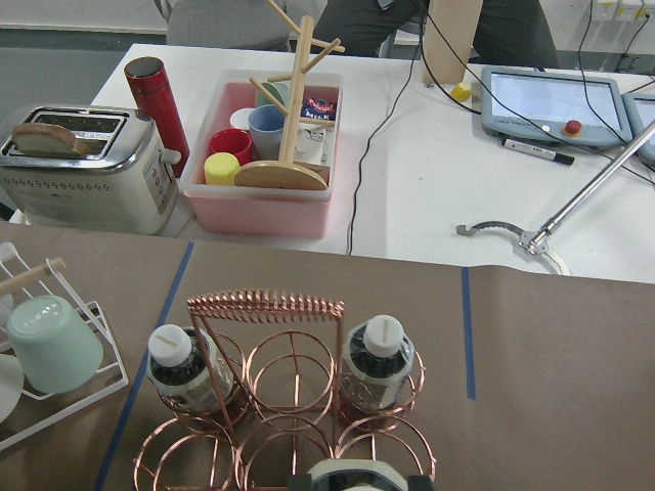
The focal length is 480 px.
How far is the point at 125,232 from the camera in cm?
78.7

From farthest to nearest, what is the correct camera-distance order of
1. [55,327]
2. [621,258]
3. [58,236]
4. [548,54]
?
1. [548,54]
2. [621,258]
3. [58,236]
4. [55,327]

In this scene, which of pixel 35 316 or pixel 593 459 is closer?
pixel 35 316

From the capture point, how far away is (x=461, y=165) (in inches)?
37.39

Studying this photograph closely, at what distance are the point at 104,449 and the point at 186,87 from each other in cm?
82.9

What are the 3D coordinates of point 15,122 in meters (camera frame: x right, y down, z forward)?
(-0.485, -0.196, 0.736)

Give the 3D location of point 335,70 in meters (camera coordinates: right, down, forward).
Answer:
(0.017, -0.431, 1.151)

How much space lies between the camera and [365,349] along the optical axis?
0.40m

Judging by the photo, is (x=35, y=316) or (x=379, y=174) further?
(x=379, y=174)

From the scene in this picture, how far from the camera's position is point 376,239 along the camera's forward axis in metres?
0.84

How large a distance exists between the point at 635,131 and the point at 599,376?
24.61 inches

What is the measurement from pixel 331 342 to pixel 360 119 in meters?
0.59

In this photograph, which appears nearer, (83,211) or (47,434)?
(47,434)

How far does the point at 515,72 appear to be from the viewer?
1088 mm

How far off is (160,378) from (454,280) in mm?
417

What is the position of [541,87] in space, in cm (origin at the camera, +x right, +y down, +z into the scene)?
(47.3, -35.6, 105.2)

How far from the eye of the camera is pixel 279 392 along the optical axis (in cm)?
56.9

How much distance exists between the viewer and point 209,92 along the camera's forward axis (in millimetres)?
1085

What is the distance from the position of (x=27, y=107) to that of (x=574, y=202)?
0.94 m

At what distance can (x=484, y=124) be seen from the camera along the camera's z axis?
0.99 metres

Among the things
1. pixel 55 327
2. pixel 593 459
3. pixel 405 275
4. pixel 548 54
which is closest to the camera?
pixel 55 327

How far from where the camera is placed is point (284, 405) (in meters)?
0.56

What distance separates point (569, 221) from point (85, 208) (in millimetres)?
825
